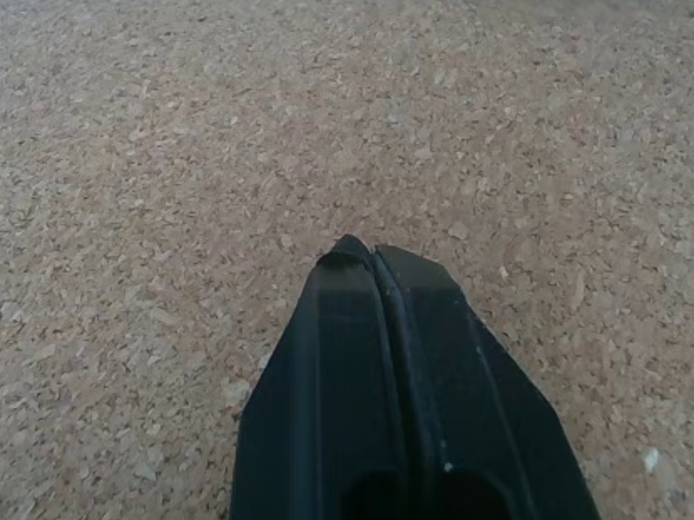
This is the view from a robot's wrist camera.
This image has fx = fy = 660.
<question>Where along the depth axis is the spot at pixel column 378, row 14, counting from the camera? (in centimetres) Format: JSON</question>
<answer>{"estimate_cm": 16.5}</answer>
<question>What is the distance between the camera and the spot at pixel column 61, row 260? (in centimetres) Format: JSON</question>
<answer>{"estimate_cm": 11.6}</answer>
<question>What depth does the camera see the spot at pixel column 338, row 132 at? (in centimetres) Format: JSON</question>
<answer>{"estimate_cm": 13.5}</answer>
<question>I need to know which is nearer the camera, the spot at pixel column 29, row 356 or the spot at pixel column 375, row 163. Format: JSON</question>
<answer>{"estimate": "spot at pixel column 29, row 356"}</answer>
